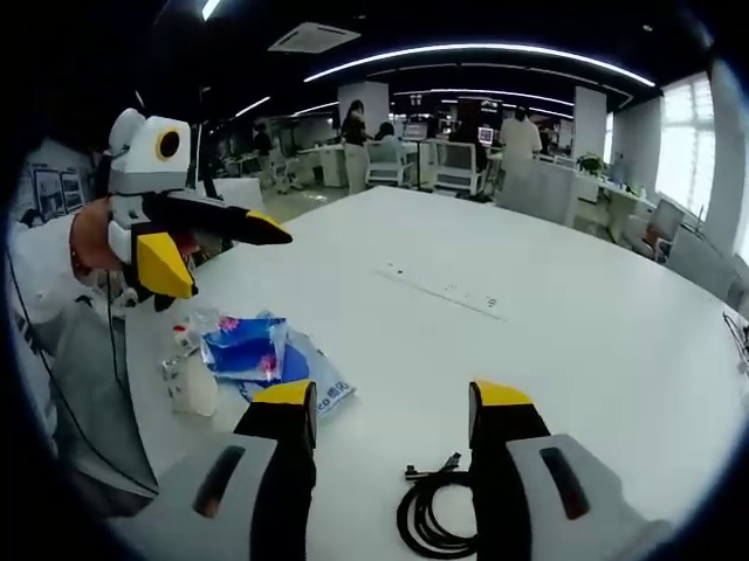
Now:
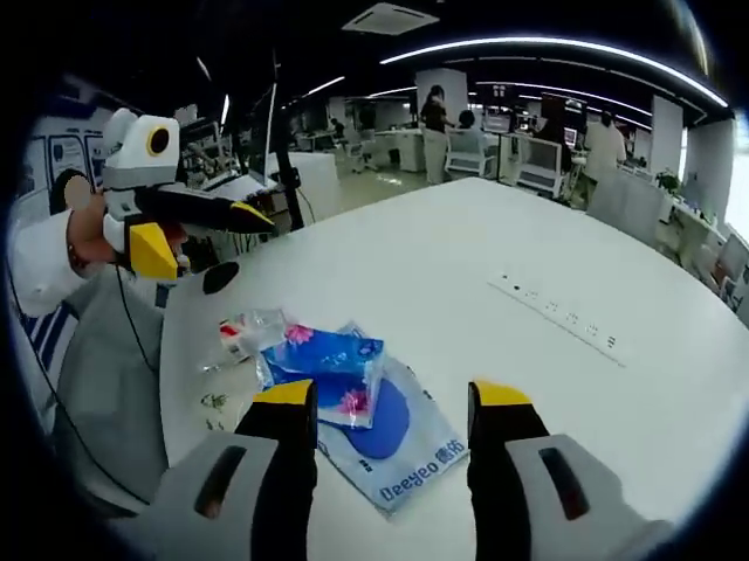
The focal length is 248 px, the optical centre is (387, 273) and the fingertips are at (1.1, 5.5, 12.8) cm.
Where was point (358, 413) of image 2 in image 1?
[272, 370]
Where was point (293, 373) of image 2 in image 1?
[226, 348]
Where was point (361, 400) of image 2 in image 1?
[272, 361]
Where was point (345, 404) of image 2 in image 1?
[263, 365]
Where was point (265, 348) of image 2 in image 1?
[205, 334]
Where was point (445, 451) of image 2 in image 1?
[334, 389]
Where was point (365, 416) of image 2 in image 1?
[276, 371]
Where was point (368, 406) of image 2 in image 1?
[276, 364]
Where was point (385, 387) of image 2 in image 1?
[290, 351]
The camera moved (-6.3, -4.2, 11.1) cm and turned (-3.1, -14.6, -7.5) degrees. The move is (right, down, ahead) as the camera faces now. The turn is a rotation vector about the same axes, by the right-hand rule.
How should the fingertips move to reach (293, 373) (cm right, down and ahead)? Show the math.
Match in image 1: (226, 348)
Lens distortion: significant, but it mostly cancels in the depth
Corrected for the turn = (226, 348) rotated by (3.1, 14.6, 7.5) degrees = (300, 311)
Shift in y = 311 - 373 = -62 px
Pixels from centre = 311 - 273 = 38 px
Depth = (focal length × move down - pixels from centre × move ahead) / shift = (248 × (-4.2) - 38 × 11.1) / (-62) = (-1041.6 - 421.8) / (-62) = -1463.4 / (-62) = 23.6 cm
Right of the camera ≈ -10.0 cm
Down from the camera ≈ 10.7 cm
Offset = (right, down, depth) - fingertips = (-10.0, 10.7, 23.6) - (1.1, 5.5, 12.8) = (-11.1, 5.2, 10.8) cm
If I closed now, would that point be between the fingertips? no
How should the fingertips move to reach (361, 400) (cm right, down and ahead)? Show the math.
Match in image 1: (272, 361)
Lens distortion: significant, but it mostly cancels in the depth
Corrected for the turn = (272, 361) rotated by (3.1, 14.6, 7.5) degrees = (335, 329)
Shift in y = 329 - 400 = -71 px
Pixels from centre = 329 - 273 = 56 px
Depth = (focal length × move down - pixels from centre × move ahead) / shift = (248 × (-4.2) - 56 × 11.1) / (-71) = (-1041.6 - 621.6) / (-71) = -1663.2 / (-71) = 23.4 cm
Right of the camera ≈ -2.7 cm
Down from the camera ≈ 13.3 cm
Offset = (right, down, depth) - fingertips = (-2.7, 13.3, 23.4) - (1.1, 5.5, 12.8) = (-3.8, 7.8, 10.6) cm
If I closed now, would that point be between the fingertips? no
